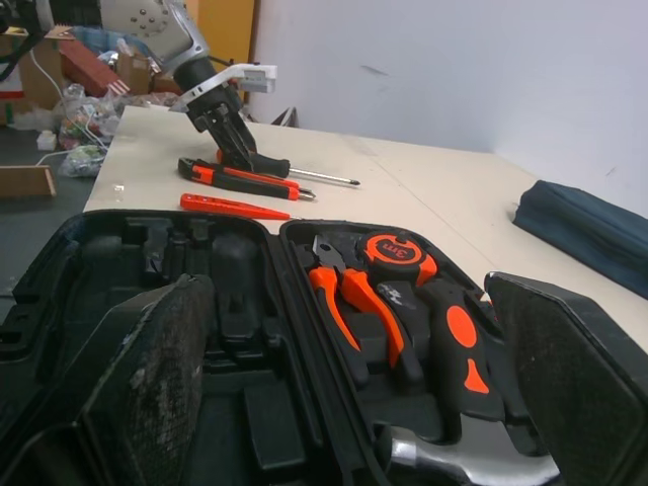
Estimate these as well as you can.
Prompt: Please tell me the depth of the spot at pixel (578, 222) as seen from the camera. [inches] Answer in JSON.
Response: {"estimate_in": 18.9}

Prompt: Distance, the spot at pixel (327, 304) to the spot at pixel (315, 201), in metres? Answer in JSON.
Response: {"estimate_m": 0.223}

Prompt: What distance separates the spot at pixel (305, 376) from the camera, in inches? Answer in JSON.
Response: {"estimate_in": 8.1}

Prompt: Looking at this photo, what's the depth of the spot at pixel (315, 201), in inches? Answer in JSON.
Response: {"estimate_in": 18.3}

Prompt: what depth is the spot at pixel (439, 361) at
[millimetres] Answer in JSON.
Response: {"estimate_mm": 235}

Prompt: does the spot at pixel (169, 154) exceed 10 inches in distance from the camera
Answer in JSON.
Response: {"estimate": true}

